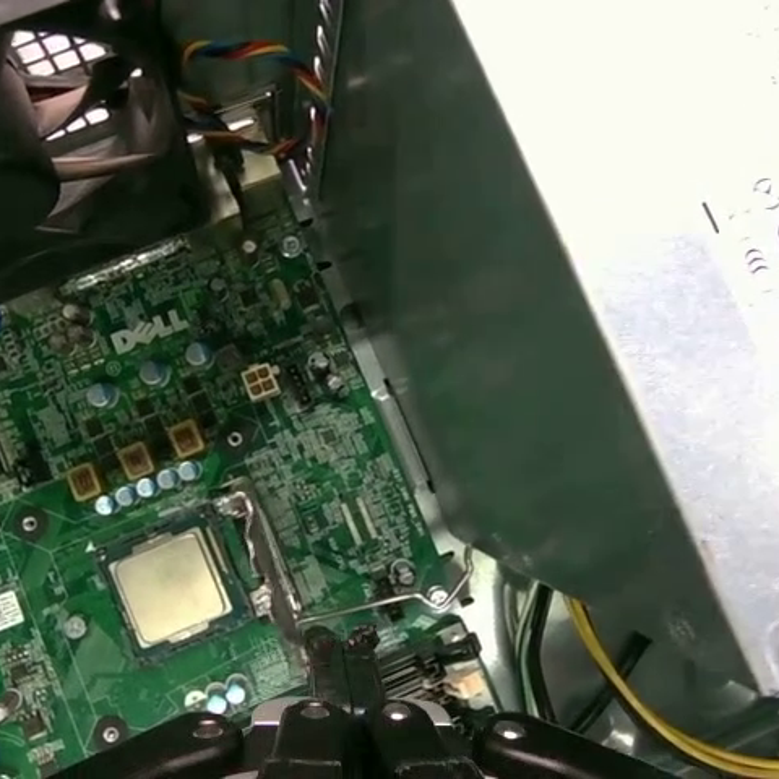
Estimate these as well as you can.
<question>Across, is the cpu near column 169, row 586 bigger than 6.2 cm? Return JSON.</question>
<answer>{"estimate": false}</answer>
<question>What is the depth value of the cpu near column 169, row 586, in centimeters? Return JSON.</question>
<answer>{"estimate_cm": 21.2}</answer>
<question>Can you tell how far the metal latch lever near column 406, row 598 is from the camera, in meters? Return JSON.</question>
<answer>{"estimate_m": 0.220}</answer>
